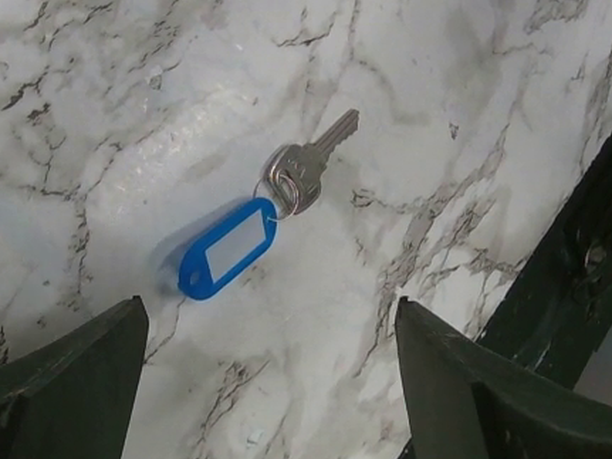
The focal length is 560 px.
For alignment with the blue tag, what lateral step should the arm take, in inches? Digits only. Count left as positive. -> +0.8
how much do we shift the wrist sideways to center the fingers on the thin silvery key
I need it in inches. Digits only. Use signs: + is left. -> -0.3
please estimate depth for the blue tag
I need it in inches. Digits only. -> 7.6
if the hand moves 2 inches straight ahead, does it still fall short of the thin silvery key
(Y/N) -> Y.
